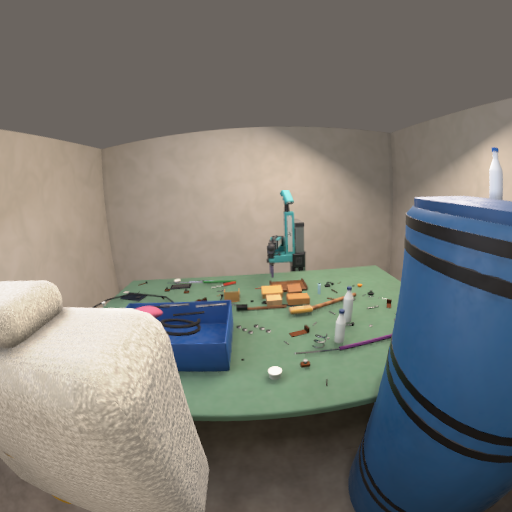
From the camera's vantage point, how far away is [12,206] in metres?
1.80

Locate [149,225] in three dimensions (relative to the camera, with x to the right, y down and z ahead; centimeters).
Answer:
(-179.0, -51.3, 402.5)

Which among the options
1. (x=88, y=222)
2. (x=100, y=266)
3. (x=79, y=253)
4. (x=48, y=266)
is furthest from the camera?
(x=100, y=266)

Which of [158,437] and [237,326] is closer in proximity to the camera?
[158,437]

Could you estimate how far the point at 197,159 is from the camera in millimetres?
3792

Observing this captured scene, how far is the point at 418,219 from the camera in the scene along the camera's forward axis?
25.52 inches

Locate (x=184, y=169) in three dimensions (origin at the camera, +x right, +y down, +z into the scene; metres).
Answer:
(-1.143, -1.383, 3.823)

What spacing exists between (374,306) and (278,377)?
1076 millimetres

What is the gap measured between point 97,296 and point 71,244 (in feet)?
3.31

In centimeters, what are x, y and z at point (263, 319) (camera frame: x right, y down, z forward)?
(5.5, 46.6, 183.6)

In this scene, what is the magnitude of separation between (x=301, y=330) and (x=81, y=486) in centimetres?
149.8

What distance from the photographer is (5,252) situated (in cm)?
171.6

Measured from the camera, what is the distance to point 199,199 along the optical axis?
395.6 centimetres

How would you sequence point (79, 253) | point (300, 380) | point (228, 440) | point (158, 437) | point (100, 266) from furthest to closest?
point (100, 266) → point (79, 253) → point (228, 440) → point (300, 380) → point (158, 437)

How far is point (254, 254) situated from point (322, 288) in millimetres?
2019

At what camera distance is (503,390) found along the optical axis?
344 millimetres

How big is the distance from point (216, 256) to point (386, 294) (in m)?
2.83

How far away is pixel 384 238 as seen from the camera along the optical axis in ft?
13.86

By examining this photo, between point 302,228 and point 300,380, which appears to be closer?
point 300,380

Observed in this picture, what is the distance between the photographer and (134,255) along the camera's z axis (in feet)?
13.59

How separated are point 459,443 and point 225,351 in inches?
43.61

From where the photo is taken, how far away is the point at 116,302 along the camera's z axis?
7.211ft
